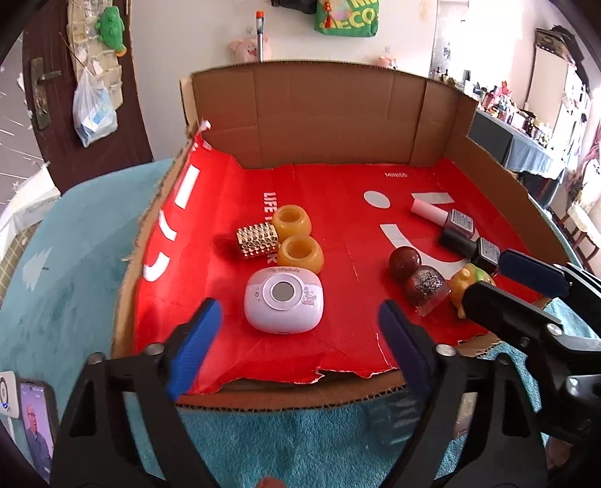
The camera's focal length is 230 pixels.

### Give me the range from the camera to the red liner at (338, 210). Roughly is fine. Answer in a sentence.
From the viewpoint of this photo, the red liner at (338, 210) is 232 mm away.

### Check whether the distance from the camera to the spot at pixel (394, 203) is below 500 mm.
yes

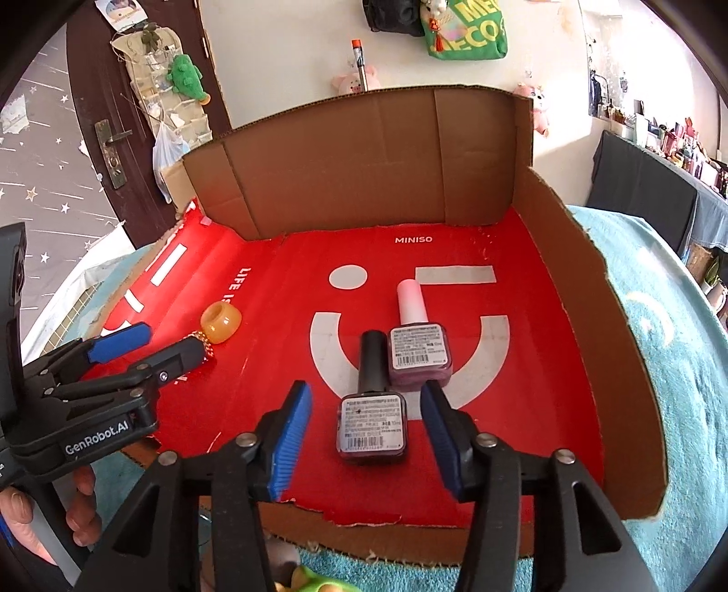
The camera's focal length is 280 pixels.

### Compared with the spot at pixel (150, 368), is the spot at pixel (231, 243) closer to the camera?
no

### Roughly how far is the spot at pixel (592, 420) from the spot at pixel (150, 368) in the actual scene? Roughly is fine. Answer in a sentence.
From the spot at pixel (592, 420) to the spot at pixel (150, 368) it is 219 mm.

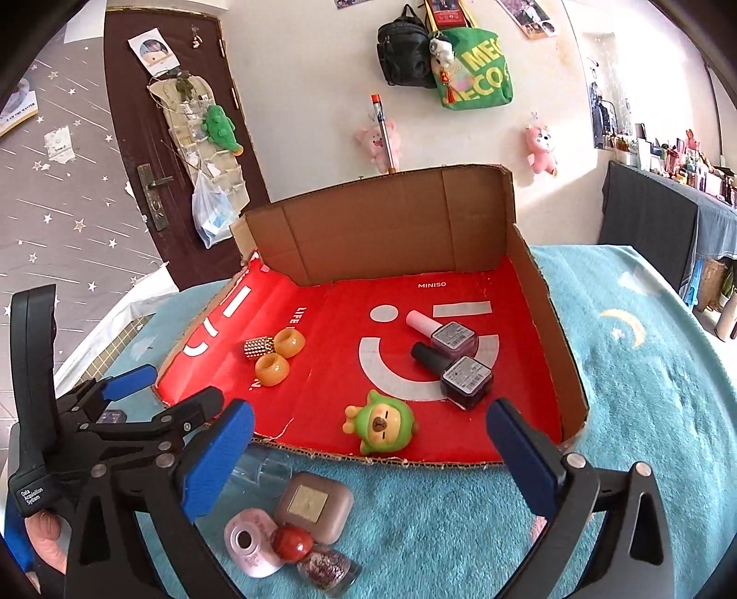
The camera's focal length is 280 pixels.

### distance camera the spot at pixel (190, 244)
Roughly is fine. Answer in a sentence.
In this image, the depth of the spot at pixel (190, 244) is roughly 899 mm.

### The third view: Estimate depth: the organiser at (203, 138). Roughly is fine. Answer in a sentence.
The organiser at (203, 138) has a depth from the camera of 845 mm.

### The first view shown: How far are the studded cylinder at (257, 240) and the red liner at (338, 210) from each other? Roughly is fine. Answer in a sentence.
The segment joining the studded cylinder at (257, 240) and the red liner at (338, 210) has a length of 97 mm.

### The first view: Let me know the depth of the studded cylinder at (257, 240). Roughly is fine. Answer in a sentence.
The studded cylinder at (257, 240) sits 174 mm from the camera.

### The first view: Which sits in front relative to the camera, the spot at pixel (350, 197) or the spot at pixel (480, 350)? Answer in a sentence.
Between the spot at pixel (350, 197) and the spot at pixel (480, 350), the one more in the foreground is the spot at pixel (480, 350).

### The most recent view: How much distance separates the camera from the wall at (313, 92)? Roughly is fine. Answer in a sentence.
The camera sees the wall at (313, 92) at a depth of 1003 mm.

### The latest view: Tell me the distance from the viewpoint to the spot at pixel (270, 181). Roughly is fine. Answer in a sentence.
The estimated depth of the spot at pixel (270, 181) from the camera is 1349 mm.

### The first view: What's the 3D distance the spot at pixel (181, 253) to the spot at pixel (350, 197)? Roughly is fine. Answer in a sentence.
From the spot at pixel (181, 253) to the spot at pixel (350, 197) it is 180 mm.

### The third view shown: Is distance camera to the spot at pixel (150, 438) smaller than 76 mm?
no

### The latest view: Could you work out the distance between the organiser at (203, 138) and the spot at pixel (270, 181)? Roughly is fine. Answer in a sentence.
The straight-line distance between the organiser at (203, 138) and the spot at pixel (270, 181) is 526 mm.

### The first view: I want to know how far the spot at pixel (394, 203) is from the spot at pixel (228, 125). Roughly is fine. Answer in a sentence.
A string stretched from the spot at pixel (394, 203) to the spot at pixel (228, 125) would measure 213 mm.

